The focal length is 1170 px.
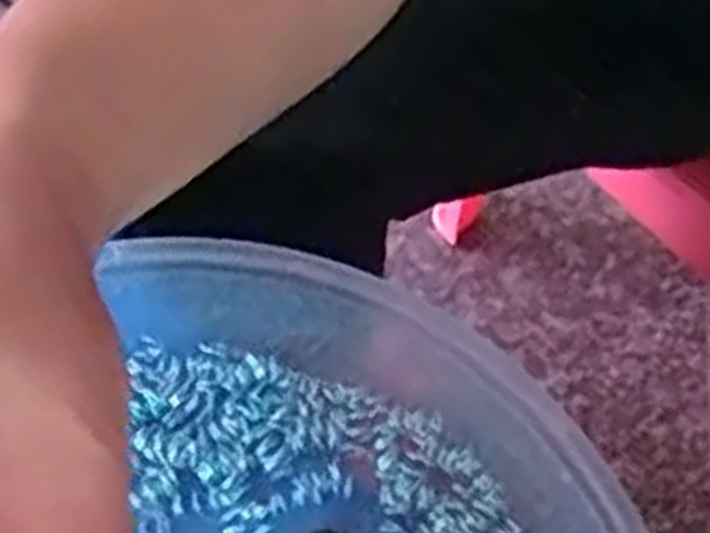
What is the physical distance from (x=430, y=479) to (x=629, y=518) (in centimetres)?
5.6

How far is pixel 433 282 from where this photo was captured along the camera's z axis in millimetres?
854

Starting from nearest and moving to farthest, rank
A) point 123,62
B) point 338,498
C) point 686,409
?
1. point 123,62
2. point 338,498
3. point 686,409

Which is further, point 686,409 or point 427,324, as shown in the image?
point 686,409

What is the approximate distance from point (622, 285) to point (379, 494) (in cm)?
60.1

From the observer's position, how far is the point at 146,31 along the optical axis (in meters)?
0.254

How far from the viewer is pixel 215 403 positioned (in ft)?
0.979

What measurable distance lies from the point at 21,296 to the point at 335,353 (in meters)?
0.122

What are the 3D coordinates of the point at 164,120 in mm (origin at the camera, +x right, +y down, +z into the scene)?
(-41, -31, 250)

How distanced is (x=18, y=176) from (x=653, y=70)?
30.6cm

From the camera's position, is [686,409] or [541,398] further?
[686,409]

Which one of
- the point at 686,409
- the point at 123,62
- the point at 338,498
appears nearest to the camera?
the point at 123,62

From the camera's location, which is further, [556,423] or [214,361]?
[214,361]

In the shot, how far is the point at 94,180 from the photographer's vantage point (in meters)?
0.223

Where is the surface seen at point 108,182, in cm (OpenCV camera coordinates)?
(-4.8, -1.6, 22.8)

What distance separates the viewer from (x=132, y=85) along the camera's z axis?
0.245 m

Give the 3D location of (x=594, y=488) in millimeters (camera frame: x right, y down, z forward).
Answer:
(52, 48, 251)

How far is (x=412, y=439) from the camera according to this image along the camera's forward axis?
11.35 inches

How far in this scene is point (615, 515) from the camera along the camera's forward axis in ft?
0.816

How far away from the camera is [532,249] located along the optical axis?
34.22 inches

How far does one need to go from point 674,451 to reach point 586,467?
567 mm

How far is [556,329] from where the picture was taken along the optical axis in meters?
0.841
